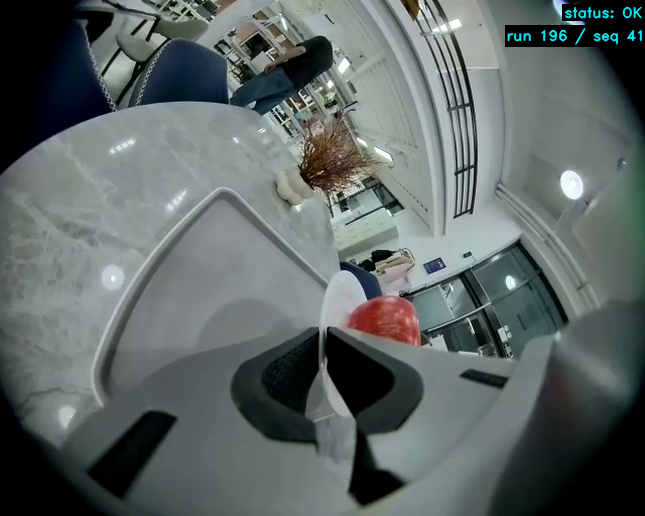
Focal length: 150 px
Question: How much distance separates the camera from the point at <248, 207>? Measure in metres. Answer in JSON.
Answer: {"result_m": 0.21}

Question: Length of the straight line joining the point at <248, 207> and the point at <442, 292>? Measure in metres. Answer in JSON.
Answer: {"result_m": 3.85}

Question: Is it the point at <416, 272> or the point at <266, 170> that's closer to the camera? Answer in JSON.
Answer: {"result": "point at <266, 170>"}

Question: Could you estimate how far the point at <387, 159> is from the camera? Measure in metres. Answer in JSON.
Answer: {"result_m": 3.58}

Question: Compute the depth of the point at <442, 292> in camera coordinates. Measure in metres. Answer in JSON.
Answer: {"result_m": 2.76}

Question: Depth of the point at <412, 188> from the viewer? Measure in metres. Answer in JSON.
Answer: {"result_m": 3.39}

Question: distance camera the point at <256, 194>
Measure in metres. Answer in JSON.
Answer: {"result_m": 0.29}

